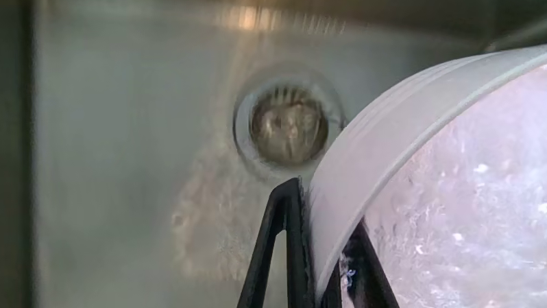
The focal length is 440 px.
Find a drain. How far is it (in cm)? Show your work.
Pixel: (288, 110)
Edges: (252, 170), (315, 73)
Size in the image = sqrt((315 - 252)^2 + (170 - 73)^2) = 116 px
Actual size: about 11.7 cm
Depth = focal length * actual size / size in the image = 440 * 11.7 / 116 = 44.4 cm
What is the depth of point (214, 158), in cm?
43.3
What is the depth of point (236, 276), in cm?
44.4
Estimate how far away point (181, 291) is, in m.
0.433
